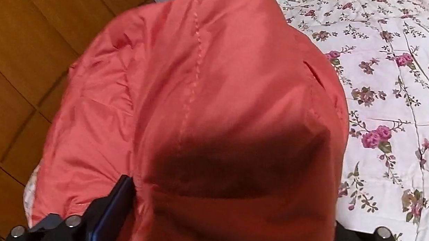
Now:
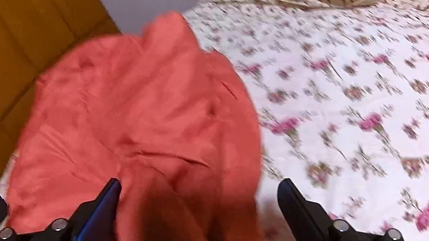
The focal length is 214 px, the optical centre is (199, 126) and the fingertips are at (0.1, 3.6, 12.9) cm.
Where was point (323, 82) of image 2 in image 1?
[410, 81]
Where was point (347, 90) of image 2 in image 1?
out of view
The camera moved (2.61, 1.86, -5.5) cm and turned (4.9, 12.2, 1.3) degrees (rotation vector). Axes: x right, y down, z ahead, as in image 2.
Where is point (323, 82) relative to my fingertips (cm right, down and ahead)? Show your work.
Match in image 1: (410, 81)
Lens distortion: too large to triangulate
Estimated depth ~ 23.2 cm
Right of the camera ~ 15.6 cm
Down from the camera ~ -5.5 cm
From the fingertips = (right, down, depth) - fingertips = (15.6, -5.5, 23.2) - (0.1, 3.6, 12.9) = (15.5, -9.1, 10.3) cm
Would the fingertips close on that exact spot? no
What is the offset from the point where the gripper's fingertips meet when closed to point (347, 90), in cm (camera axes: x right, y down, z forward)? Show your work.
Match in image 1: out of view, so can't triangulate
Estimated depth ~ 20.8 cm
Right of the camera ~ 17.8 cm
Down from the camera ~ -4.3 cm
From the fingertips = (right, down, depth) - fingertips = (17.8, -4.3, 20.8) - (0.1, 3.6, 12.9) = (17.7, -7.9, 7.9) cm
Would the fingertips close on that exact spot? no
